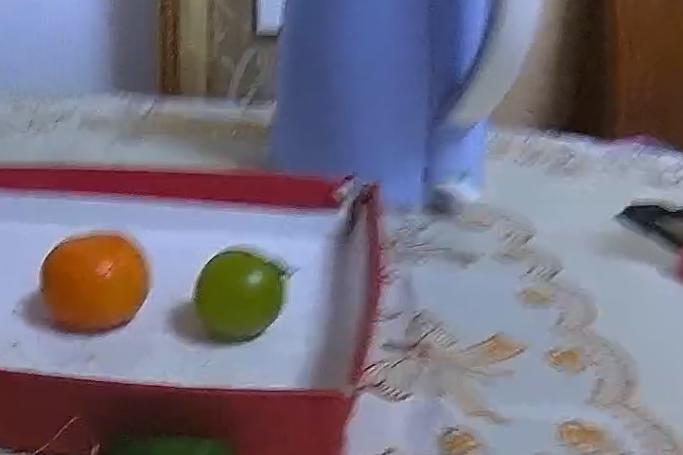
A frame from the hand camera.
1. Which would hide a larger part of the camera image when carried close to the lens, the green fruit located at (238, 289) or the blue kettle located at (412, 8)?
the blue kettle
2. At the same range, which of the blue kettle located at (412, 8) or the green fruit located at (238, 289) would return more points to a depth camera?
the blue kettle
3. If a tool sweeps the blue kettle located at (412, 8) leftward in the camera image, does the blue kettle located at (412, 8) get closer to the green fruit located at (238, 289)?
yes
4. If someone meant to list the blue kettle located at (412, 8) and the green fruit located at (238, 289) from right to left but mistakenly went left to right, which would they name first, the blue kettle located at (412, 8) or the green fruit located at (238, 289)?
the green fruit
